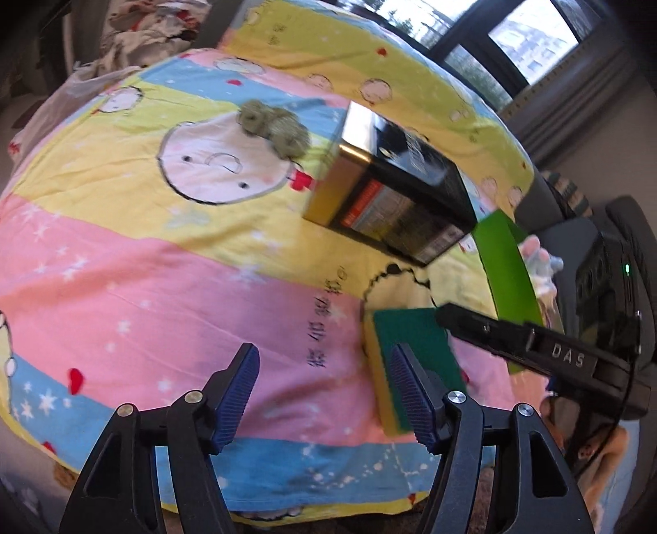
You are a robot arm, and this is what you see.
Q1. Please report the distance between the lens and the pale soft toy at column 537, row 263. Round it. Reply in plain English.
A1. The depth is 33 centimetres.

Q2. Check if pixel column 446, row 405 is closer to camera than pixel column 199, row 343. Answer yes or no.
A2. yes

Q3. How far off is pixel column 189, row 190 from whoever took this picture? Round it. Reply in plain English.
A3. Maybe 19 centimetres.

